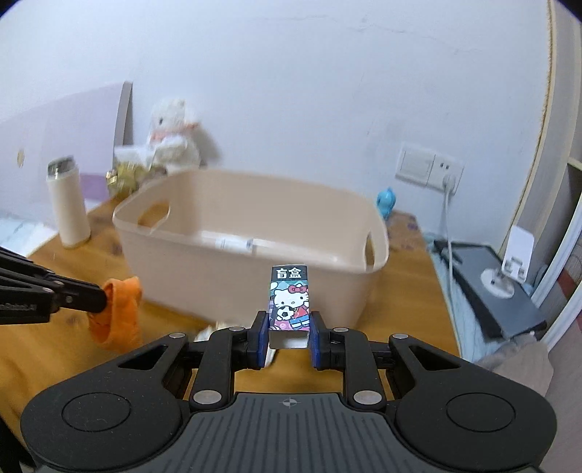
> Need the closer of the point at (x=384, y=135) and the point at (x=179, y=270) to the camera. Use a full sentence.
Out of the point at (x=384, y=135) and the point at (x=179, y=270), closest to the camera is the point at (x=179, y=270).
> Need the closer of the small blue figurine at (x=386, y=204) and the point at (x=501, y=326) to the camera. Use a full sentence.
Out of the small blue figurine at (x=386, y=204) and the point at (x=501, y=326), closest to the camera is the point at (x=501, y=326).
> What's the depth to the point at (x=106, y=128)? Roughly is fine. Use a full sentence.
The picture puts the point at (x=106, y=128) at a depth of 24 inches.
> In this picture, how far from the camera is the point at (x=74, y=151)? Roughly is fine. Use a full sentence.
From the viewpoint of this photo, the point at (x=74, y=151) is 26 inches away.
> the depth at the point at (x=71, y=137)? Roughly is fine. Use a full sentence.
The distance from the camera to the point at (x=71, y=137) is 25 inches.
